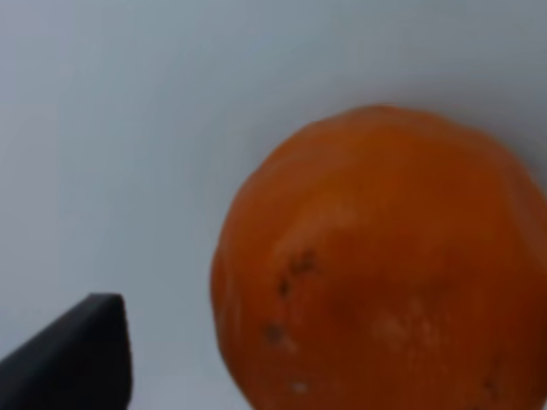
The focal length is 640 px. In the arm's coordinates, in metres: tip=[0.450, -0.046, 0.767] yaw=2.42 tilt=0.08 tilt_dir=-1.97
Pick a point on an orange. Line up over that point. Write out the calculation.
Orange: pixel (394, 262)
Spot straight below the gripper: (353, 323)
Error right in the image ≈ 0.006 m
Error up in the image ≈ 0.020 m
Image right, in the arm's axes = (cos(yaw), sin(yaw)) = (cos(2.42), sin(2.42)) = (-0.751, 0.661)
Image up, in the arm's axes = (-sin(yaw), cos(yaw)) = (-0.661, -0.751)
Move = error right × image right + error up × image up = 0.006 × (-0.751, 0.661) + 0.020 × (-0.661, -0.751) = (-0.018, -0.011) m
New position = tip + move = (0.450, -0.046) + (-0.018, -0.011) = (0.432, -0.057) m
Distance to move = √((-0.018)² + (-0.011)²) = 0.021 m
Lined up to begin with (within 0.02 m)? 0.021 ≥ 0.02, so no
